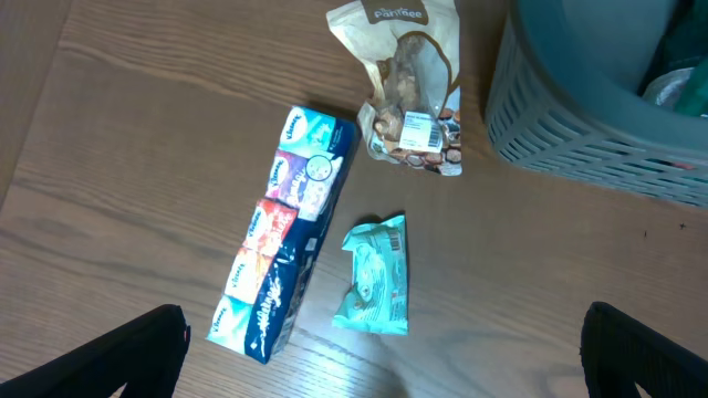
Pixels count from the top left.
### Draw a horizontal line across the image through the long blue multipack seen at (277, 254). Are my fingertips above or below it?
Below

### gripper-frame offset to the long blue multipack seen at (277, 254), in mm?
Left by 81 millimetres, down by 139 millimetres, forward by 231 millimetres

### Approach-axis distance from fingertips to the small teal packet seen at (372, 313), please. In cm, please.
21.0 centimetres

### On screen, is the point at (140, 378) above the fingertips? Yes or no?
No

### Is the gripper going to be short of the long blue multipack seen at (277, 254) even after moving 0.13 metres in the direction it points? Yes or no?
Yes

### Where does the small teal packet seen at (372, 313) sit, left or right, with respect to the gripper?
Right

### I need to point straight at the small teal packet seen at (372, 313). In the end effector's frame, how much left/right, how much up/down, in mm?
Right by 16 millimetres, down by 198 millimetres

